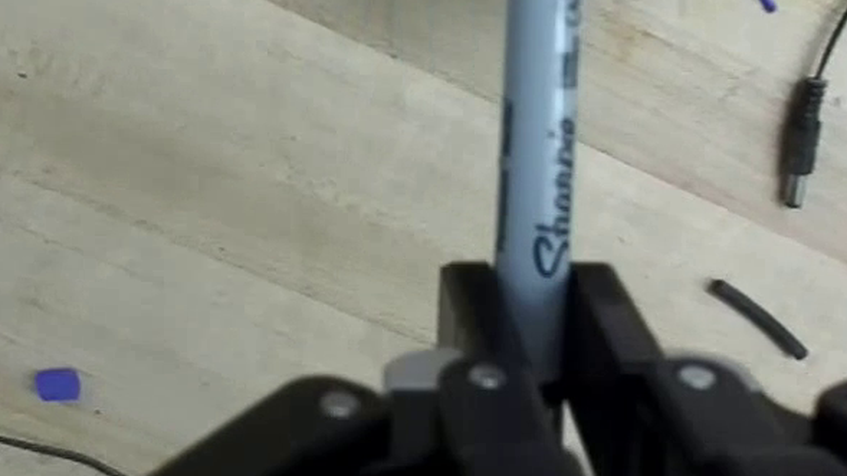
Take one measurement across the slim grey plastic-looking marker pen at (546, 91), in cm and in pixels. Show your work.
True size ≈ 1.1 cm
Endpoints: (504, 90), (577, 93)
Size in pixels = √((577 − 504)² + (93 − 90)²) = 73 px
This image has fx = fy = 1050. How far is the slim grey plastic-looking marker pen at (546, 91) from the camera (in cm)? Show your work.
Distance from the camera = focal length × true size ÷ size in pixels = 1050 × 1.1 ÷ 73 = 15.8 cm
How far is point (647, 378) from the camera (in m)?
0.130
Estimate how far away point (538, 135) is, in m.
0.160
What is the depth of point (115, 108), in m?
0.357
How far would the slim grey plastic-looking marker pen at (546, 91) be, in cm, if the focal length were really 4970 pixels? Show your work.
Distance from the camera = focal length × true size ÷ size in pixels = 4970 × 1.1 ÷ 73 = 74.9 cm
